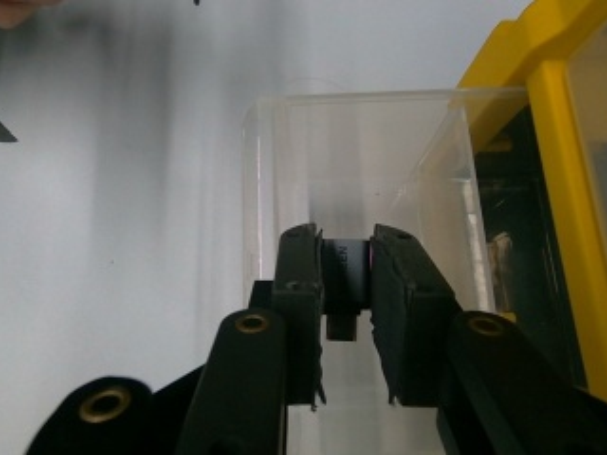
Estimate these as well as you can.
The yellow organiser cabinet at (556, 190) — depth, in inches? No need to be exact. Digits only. 5
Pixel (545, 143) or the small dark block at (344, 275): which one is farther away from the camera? pixel (545, 143)
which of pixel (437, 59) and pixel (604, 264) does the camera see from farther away pixel (437, 59)
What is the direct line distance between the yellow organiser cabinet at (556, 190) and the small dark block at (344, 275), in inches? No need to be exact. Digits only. 3
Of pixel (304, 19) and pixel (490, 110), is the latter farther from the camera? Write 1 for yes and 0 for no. 0
